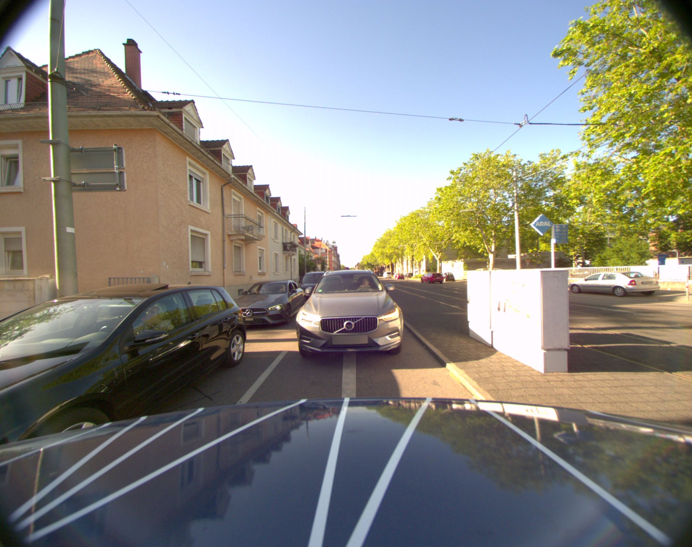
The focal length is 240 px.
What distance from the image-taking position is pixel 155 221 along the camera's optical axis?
9.22 m

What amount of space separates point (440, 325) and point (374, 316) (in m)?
3.87

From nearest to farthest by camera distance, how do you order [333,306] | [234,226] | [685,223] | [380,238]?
1. [333,306]
2. [234,226]
3. [685,223]
4. [380,238]

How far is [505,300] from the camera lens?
393 centimetres

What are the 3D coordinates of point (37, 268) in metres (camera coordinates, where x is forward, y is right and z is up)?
(9.25, -11.79, 0.32)

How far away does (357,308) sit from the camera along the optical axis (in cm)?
431

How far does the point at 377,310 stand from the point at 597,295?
61.6 ft

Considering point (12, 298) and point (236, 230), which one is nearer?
point (12, 298)

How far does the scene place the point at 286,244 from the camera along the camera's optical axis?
26695 mm

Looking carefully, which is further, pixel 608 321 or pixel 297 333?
pixel 608 321

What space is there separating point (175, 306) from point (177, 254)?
8.81 meters

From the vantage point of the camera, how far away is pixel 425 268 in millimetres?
68717

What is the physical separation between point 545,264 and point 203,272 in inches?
2081

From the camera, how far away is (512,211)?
1200 inches

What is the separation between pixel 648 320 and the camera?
6920 mm

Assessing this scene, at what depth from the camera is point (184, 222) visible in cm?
1078

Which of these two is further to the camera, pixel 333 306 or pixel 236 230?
pixel 236 230

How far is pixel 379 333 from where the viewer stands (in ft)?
12.5

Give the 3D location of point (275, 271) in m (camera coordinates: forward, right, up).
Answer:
(24.29, -7.16, 0.46)

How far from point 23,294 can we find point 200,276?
596cm

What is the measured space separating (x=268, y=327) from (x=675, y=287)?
23.1 metres

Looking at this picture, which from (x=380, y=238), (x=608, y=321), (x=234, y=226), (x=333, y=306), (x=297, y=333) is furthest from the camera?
(x=380, y=238)

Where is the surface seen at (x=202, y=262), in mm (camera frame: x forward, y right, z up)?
(12386, -7367, 677)
